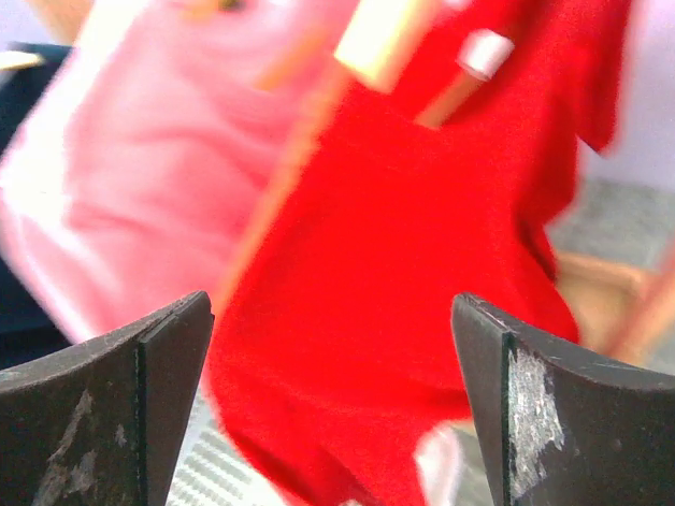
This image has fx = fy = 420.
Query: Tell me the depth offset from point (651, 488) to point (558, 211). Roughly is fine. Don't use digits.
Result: four hundred thirteen millimetres
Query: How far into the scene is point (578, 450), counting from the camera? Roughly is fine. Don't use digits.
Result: sixty-eight millimetres
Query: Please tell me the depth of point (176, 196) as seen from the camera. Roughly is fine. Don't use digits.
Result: two hundred sixty millimetres
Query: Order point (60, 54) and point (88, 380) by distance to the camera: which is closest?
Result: point (88, 380)
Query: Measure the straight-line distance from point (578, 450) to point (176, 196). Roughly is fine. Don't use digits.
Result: two hundred forty-five millimetres
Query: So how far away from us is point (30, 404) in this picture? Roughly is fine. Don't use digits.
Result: sixty-five millimetres
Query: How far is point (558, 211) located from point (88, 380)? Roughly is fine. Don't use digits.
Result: four hundred ninety-six millimetres
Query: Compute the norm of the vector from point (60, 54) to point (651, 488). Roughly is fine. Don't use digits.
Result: three hundred sixty-three millimetres
